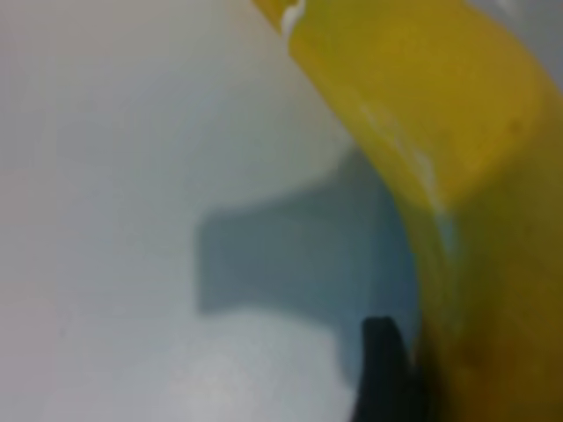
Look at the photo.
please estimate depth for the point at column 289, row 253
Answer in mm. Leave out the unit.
147
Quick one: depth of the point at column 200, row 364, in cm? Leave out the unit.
14.6
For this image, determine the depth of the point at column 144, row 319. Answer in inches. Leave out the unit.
5.8
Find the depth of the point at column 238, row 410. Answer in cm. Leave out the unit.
14.6
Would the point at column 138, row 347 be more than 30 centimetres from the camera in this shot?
No.
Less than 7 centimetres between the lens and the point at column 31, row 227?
No.
